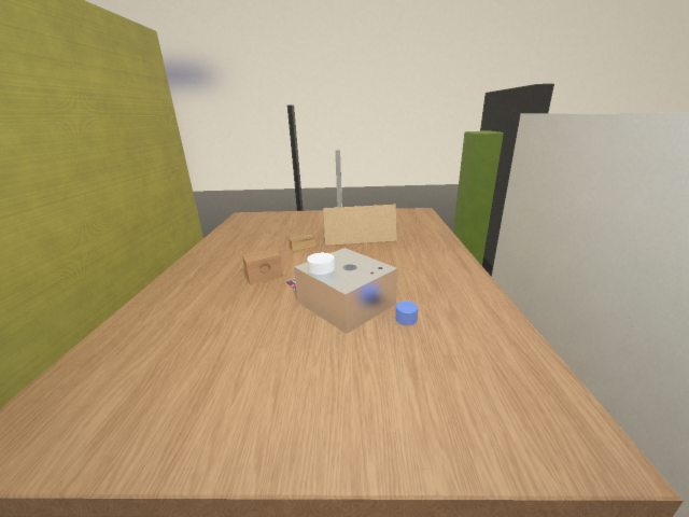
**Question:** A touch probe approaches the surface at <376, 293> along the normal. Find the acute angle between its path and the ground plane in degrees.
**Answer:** about 0°

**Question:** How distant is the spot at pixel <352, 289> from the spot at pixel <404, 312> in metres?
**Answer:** about 0.086 metres

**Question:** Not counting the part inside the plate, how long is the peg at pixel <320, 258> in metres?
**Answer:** about 0.018 metres

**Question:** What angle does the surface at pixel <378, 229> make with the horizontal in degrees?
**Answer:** about 74°

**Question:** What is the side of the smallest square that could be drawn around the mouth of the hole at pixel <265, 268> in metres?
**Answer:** about 0.021 metres

